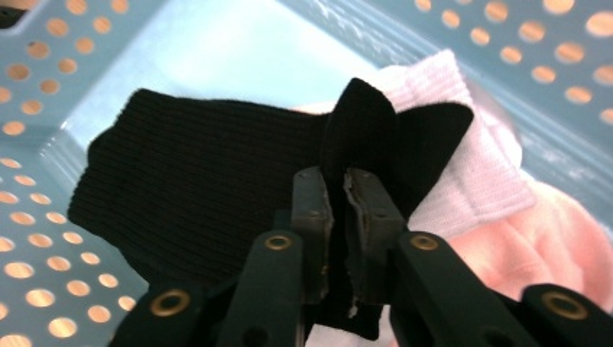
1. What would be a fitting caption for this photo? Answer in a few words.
Gripper pinching black fabric in a blue basket
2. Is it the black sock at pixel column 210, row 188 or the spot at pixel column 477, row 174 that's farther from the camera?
The black sock.
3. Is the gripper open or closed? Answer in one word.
Closed
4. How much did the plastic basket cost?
The photo can't tell us what the basket cost.
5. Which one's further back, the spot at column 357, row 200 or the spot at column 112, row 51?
The spot at column 112, row 51.
